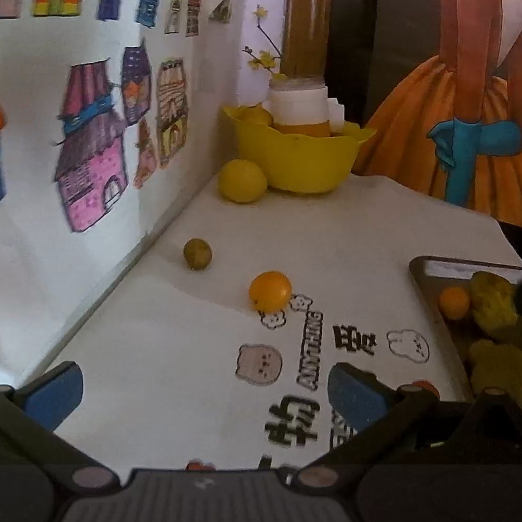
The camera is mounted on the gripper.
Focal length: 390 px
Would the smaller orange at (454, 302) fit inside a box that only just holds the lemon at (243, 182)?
yes
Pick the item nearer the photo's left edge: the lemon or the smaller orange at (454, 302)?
the lemon
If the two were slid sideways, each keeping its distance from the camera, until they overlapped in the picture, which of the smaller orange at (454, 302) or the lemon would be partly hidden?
the lemon
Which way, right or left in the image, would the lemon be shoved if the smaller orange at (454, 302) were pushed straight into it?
left
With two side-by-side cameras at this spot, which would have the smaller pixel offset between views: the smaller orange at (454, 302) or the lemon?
the lemon
